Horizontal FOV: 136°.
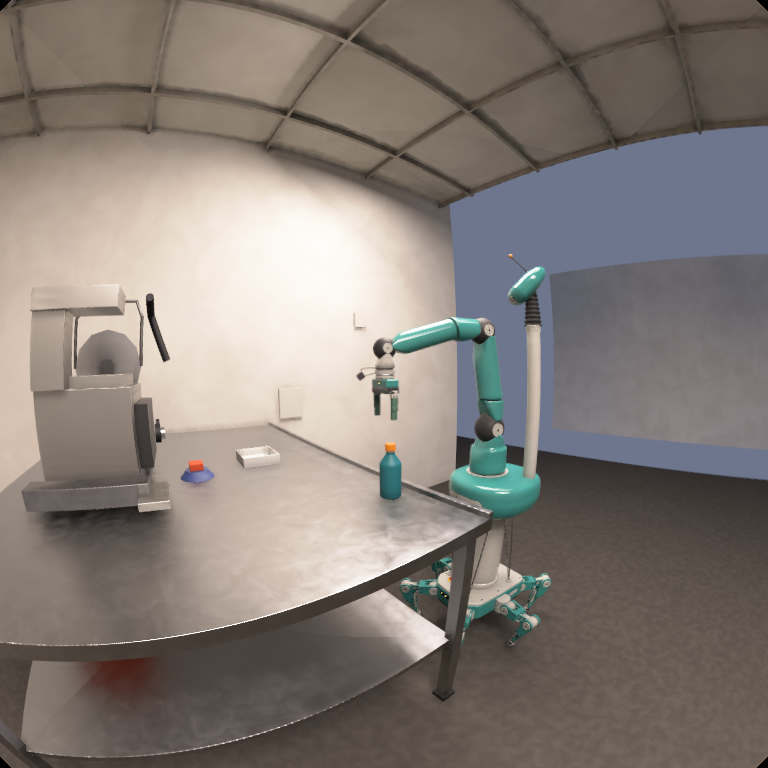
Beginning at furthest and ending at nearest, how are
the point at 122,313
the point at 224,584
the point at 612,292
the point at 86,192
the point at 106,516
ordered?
1. the point at 612,292
2. the point at 86,192
3. the point at 122,313
4. the point at 106,516
5. the point at 224,584

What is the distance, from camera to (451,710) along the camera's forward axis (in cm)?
74.3

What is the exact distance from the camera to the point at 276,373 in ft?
7.381

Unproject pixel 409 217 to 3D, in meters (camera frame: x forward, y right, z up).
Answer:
(2.980, 0.260, 1.695)

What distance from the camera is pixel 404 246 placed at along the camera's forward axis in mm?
2949

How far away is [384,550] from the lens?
64.7cm

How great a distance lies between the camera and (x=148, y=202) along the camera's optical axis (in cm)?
155.3

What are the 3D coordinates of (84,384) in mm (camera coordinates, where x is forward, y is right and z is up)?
(703, -939, -2)

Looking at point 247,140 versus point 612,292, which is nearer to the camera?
point 247,140

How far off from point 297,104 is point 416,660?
2925 mm

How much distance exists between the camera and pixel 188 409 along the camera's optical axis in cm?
186.3

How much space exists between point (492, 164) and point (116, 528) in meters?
3.420

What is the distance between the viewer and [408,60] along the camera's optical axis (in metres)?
1.232

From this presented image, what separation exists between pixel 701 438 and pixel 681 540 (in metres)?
3.784

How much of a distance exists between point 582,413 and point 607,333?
1.621 metres

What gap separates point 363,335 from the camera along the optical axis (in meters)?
2.701

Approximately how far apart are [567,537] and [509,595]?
1127 mm

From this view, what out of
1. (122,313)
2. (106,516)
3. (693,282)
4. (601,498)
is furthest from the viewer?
(693,282)

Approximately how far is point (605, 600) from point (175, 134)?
417.4 centimetres

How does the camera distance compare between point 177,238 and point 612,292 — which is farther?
point 612,292

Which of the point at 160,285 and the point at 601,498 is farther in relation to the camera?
the point at 601,498

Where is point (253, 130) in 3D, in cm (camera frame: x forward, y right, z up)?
(180.3, -100.6, 195.4)

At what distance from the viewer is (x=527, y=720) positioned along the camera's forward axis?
2.038 feet
